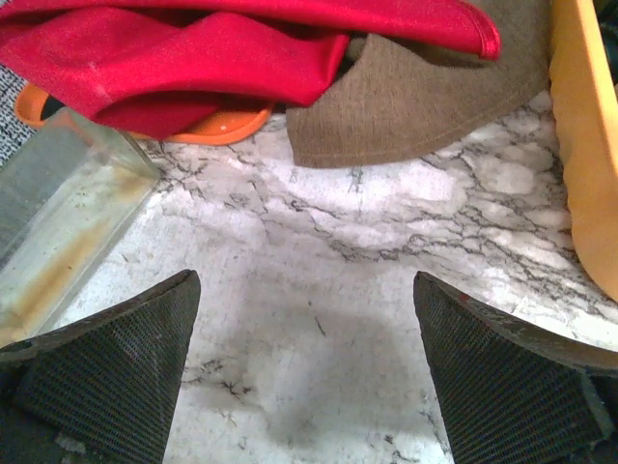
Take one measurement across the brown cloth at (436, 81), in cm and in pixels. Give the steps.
True span ≈ 15.8 cm
Edge pixels: (287, 131), (548, 44)
Span in the image = √((548 - 287)² + (131 - 44)²) = 275 px
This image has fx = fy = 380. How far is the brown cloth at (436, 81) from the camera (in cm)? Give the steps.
Distance from the camera = focal length · true span / span in the image = 380 · 15.8 / 275 = 21.8 cm
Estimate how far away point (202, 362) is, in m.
0.180
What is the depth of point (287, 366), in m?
0.172
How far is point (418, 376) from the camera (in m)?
0.160
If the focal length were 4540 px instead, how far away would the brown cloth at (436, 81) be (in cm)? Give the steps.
Distance from the camera = focal length · true span / span in the image = 4540 · 15.8 / 275 = 260.8 cm
